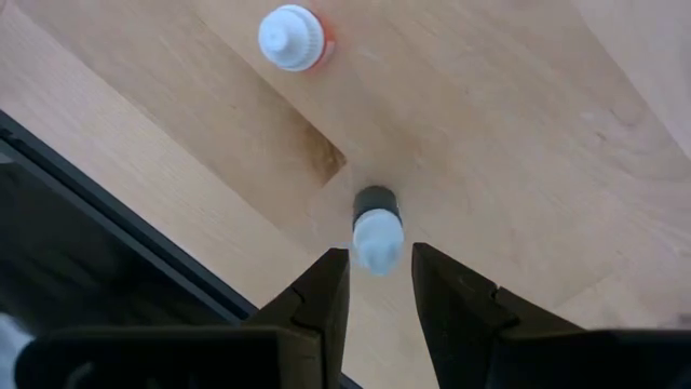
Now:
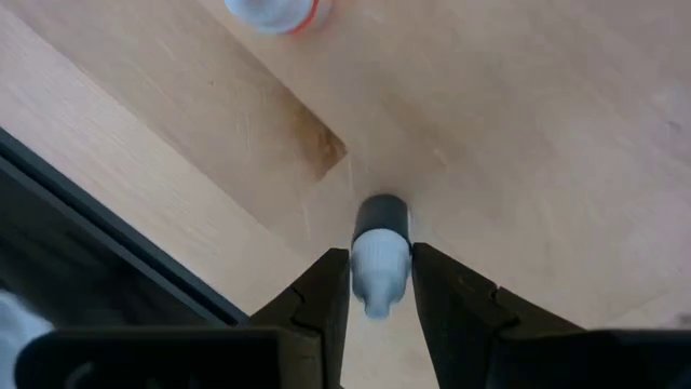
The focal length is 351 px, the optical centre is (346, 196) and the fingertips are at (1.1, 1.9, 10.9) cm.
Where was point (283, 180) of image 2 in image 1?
[292, 187]
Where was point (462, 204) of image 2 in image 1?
[442, 199]
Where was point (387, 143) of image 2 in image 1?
[379, 152]
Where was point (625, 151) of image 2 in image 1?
[567, 158]
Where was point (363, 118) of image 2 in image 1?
[360, 133]
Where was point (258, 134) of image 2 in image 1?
[272, 149]
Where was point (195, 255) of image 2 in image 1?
[212, 254]
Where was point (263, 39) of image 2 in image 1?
[280, 74]
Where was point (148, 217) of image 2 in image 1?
[168, 218]
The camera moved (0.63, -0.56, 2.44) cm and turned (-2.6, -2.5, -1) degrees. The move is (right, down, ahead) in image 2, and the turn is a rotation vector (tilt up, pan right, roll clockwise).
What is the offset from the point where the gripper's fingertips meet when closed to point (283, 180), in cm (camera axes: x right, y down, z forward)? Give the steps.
In image 1: (292, 187)
Lens distortion: small
Without the rotation = (292, 187) rotated by (2.6, 2.5, 1) degrees = (308, 170)
Parallax in x = 308 - 283 = 25 px
Pixels from centre = 308 - 346 = -38 px
Depth = (focal length * move right - pixels from centre * move ahead) / parallax = (351 * 0.63 - (-38) * 2.44) / 25 = (221.13 - (-92.72)) / 25 = 313.85 / 25 = 12.6 cm
Right of the camera = (x - centre x) * depth / focal length = (283 - 346) * 12.6 / 351 = -2.3 cm
Down from the camera = (y - centre y) * depth / focal length = (180 - 196) * 12.6 / 351 = -0.6 cm
From the fingertips = (right, down, depth) - fingertips = (-2.3, -0.6, 12.6) - (1.1, 1.9, 10.9) = (-3.4, -2.5, 1.7) cm
Between the fingers? no
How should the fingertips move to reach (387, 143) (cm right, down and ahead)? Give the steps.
In image 1: (379, 152)
Lens distortion: small
Without the rotation = (379, 152) rotated by (2.6, 2.5, 1) degrees = (396, 136)
Parallax in x = 396 - 387 = 9 px, too small to triangulate
Depth ~ 11.6 cm
Right of the camera = (x - centre x) * depth / focal length = (387 - 346) * 11.6 / 351 = 1.4 cm
Down from the camera = (y - centre y) * depth / focal length = (143 - 196) * 11.6 / 351 = -1.8 cm
From the fingertips = (right, down, depth) - fingertips = (1.4, -1.8, 11.6) - (1.1, 1.9, 10.9) = (0.3, -3.7, 0.7) cm
Between the fingers? no
